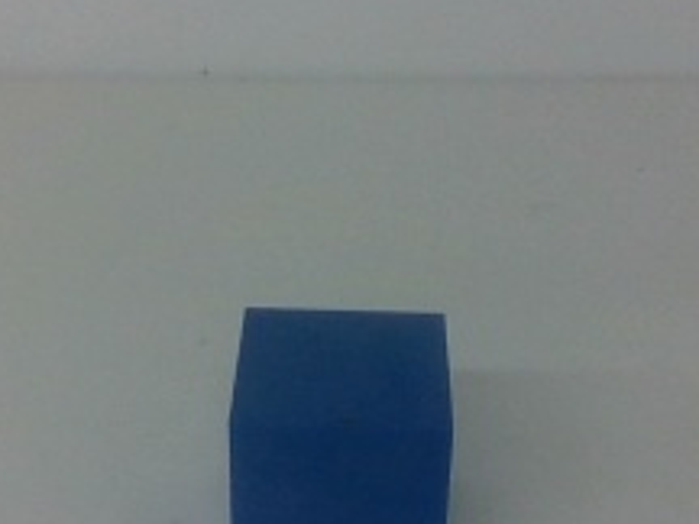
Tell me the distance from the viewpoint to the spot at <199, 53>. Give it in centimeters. 62.9 cm.
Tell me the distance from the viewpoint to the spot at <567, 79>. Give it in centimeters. 63.4 cm.
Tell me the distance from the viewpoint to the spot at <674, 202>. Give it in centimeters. 53.3 cm.
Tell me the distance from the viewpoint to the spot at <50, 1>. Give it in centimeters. 61.7 cm.
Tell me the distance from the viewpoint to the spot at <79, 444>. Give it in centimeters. 40.2 cm.
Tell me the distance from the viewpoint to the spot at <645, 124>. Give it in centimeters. 59.3 cm.
